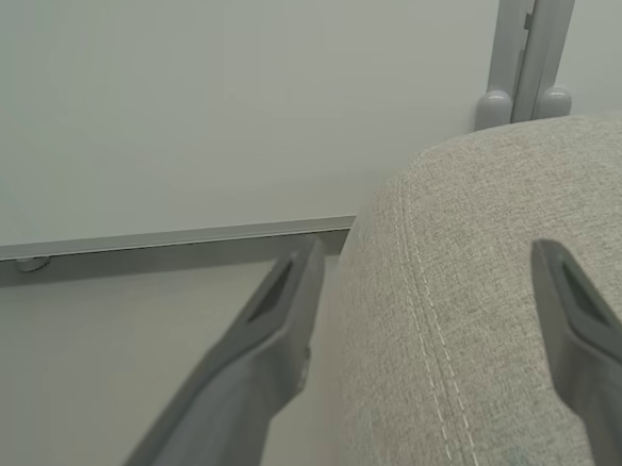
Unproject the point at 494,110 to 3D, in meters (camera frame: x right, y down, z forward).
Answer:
(0.196, -0.132, 0.530)

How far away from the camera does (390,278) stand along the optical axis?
0.760 ft

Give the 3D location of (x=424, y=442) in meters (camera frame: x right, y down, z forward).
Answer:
(0.038, 0.069, 0.171)

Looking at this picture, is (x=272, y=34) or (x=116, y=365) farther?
(x=116, y=365)

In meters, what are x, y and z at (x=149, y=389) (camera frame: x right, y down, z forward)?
(-0.159, 0.159, 0.569)

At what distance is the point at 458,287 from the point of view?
198 millimetres

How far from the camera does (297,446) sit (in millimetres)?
501

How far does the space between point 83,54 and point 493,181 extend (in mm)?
412

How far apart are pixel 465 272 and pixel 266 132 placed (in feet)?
1.276

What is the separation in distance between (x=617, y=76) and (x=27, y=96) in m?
0.597

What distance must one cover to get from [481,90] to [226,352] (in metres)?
0.515

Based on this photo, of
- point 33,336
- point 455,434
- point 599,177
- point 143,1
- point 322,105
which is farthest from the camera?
point 33,336

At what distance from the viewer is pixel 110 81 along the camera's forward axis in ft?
1.692

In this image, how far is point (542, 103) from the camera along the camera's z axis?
1.740 feet

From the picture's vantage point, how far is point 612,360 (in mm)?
72

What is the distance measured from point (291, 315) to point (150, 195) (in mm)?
540

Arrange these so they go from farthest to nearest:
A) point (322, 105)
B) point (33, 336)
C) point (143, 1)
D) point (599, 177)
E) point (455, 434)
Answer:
point (33, 336) > point (322, 105) > point (143, 1) > point (599, 177) > point (455, 434)

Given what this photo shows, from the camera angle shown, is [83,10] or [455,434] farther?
[83,10]

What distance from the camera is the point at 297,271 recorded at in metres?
0.100

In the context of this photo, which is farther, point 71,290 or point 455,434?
point 71,290

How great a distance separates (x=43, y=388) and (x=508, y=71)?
0.579 metres

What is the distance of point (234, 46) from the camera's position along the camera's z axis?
496mm

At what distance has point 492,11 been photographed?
1.561 ft
